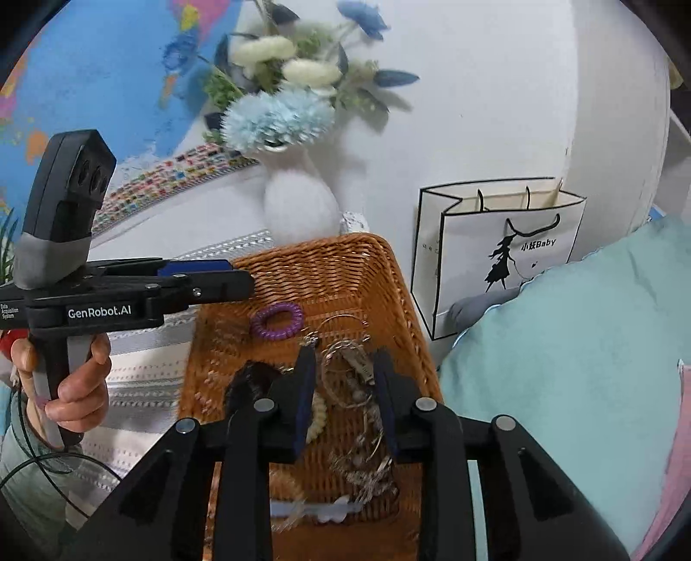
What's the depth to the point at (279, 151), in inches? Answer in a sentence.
The z-distance from the camera to the point at (279, 151) is 8.9 in.

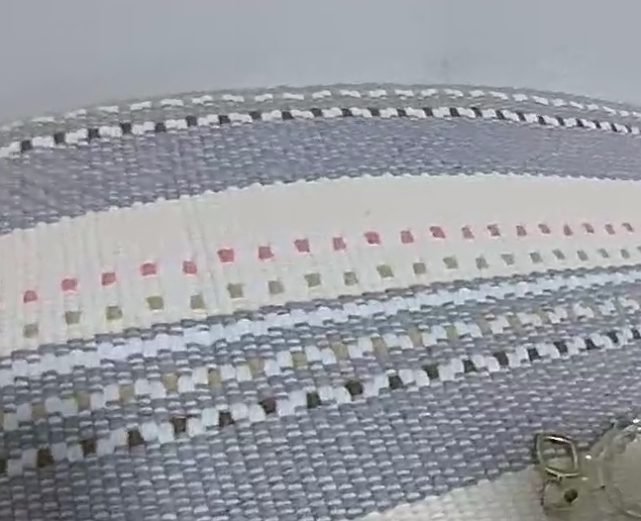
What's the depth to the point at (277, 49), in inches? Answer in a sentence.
The z-distance from the camera to the point at (277, 49) is 10.0 in.

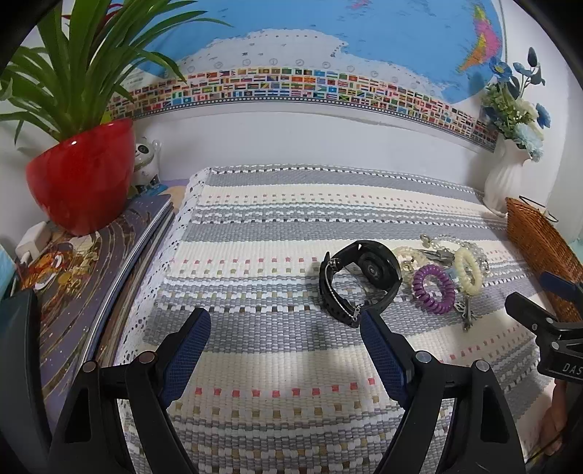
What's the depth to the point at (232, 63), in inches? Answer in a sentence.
The z-distance from the camera to the point at (232, 63) is 9.9 in.

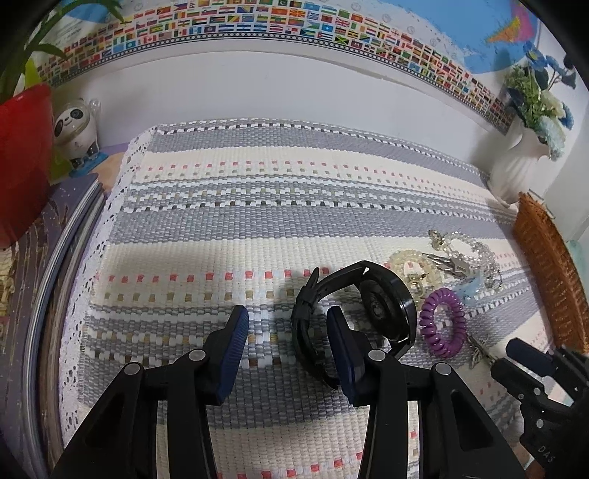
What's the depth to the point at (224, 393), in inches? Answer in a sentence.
The z-distance from the camera to the point at (224, 393) is 2.7 in.

